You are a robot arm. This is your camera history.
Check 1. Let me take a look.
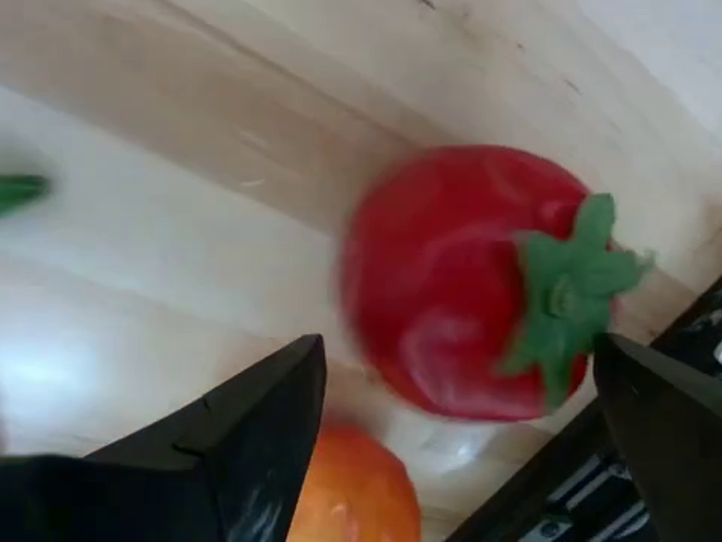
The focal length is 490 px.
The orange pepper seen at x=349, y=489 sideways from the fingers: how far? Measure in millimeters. 31 left
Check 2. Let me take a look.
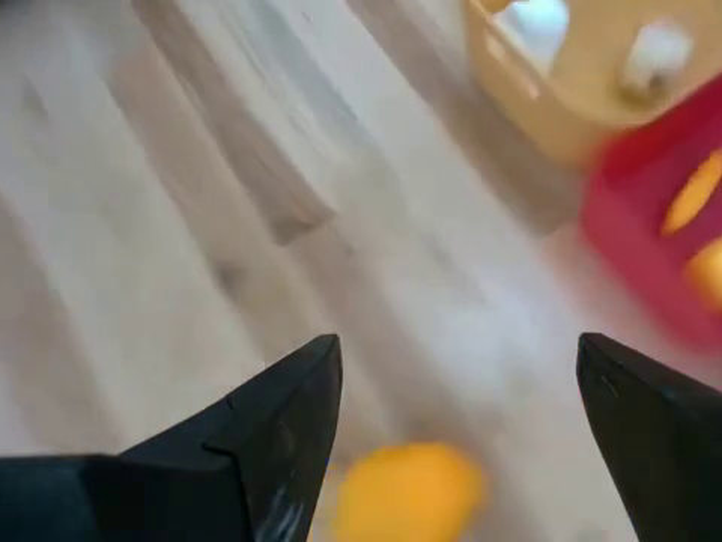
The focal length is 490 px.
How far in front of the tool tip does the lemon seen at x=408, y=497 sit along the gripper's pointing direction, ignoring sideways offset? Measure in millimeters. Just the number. 73
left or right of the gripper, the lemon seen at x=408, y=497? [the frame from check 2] left
